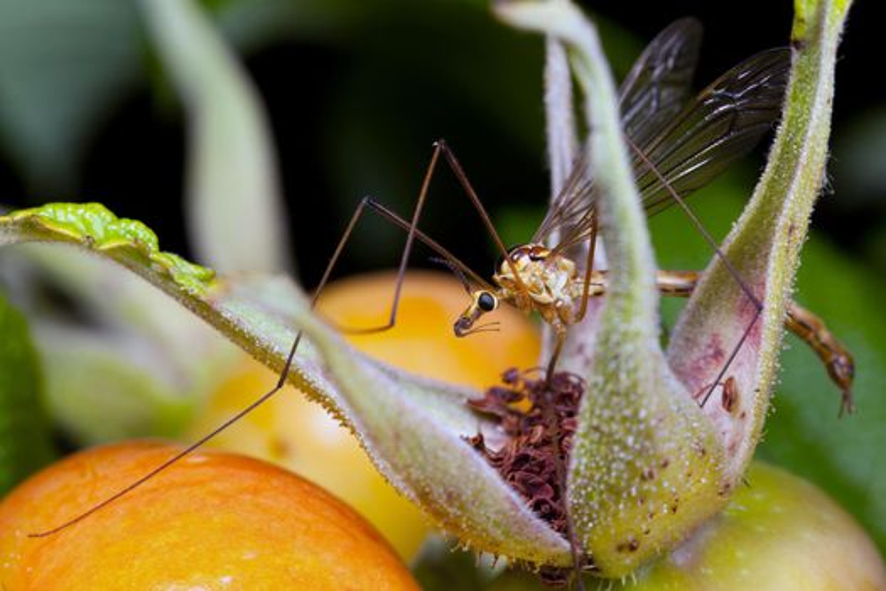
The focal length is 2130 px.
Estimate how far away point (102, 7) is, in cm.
15.7
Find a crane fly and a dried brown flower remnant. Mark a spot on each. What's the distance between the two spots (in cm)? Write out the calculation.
Crane fly: at (571, 215), depth ≈ 10.9 cm
Dried brown flower remnant: at (534, 436), depth ≈ 9.7 cm
Gap across the image ≈ 1.1 cm
Depth gap = 10.9 - 9.7 = 1.2 cm
Straight-line distance = √(gap across the image² + depth gap²) = √(1.1² + 1.2²) = 1.6 cm
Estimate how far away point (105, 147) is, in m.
0.158
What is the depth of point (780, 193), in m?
0.095
